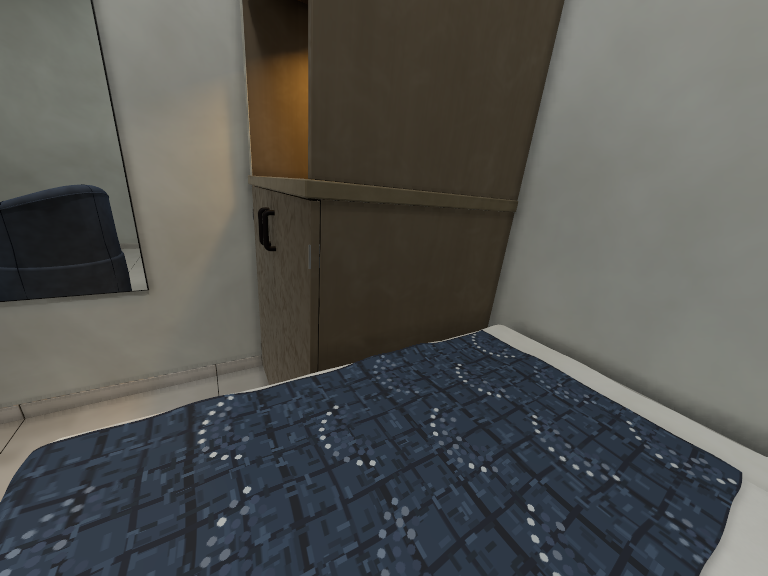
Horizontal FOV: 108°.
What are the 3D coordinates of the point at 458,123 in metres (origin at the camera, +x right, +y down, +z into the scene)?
(0.172, -0.381, 0.651)

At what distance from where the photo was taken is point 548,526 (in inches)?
12.81

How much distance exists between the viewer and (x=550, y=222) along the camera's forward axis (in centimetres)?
77.7

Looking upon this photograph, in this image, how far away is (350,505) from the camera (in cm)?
32.7

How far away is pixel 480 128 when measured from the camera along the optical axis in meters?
0.69

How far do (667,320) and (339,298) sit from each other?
702mm

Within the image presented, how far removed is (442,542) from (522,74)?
94.2 cm

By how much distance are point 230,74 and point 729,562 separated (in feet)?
5.18

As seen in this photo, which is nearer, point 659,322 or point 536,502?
point 536,502

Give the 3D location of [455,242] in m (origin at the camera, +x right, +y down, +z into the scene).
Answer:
(0.196, -0.125, 0.772)

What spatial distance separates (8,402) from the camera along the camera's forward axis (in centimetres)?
98.5

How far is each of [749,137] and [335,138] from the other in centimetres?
71.9

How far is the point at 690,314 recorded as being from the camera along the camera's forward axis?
1.853 ft

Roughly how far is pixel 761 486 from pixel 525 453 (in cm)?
34.8

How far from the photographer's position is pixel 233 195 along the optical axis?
113.2 centimetres

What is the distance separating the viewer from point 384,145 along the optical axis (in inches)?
22.66

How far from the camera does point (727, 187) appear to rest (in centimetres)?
50.9

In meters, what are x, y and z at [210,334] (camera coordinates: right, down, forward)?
(-0.775, 0.208, 1.258)

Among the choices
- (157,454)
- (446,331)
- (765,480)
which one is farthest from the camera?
(446,331)

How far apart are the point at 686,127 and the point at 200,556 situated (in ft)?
3.25

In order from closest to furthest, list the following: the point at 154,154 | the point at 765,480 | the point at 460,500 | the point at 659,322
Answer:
the point at 460,500
the point at 765,480
the point at 659,322
the point at 154,154

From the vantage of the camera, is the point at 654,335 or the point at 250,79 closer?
the point at 654,335

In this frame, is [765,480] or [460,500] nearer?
[460,500]
